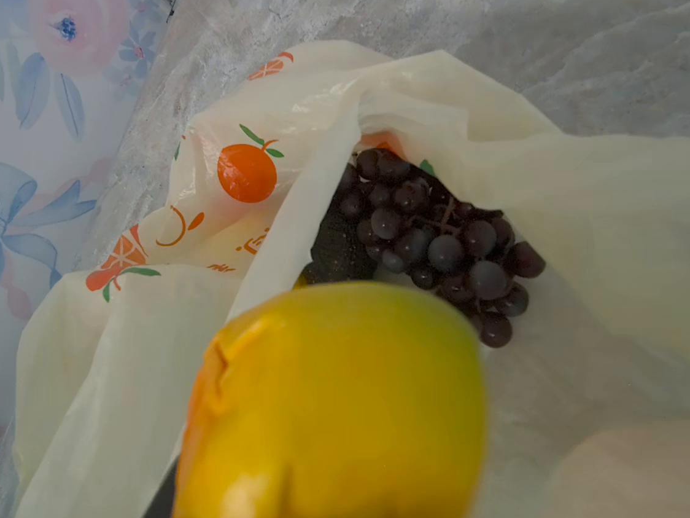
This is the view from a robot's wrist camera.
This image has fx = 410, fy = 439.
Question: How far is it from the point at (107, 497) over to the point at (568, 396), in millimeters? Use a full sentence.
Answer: distance from the point at (107, 497) to the point at (568, 396) is roughly 228 mm

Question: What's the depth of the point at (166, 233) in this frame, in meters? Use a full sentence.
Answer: The camera is separated from the point at (166, 233) by 0.300 m.

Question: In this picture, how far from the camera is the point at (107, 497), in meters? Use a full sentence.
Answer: Looking through the camera, the point at (107, 497) is about 0.124 m away.

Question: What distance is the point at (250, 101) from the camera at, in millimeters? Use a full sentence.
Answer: The point at (250, 101) lies at roughly 244 mm from the camera.

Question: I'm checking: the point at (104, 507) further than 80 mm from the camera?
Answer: Yes

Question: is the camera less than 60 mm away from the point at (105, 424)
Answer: No

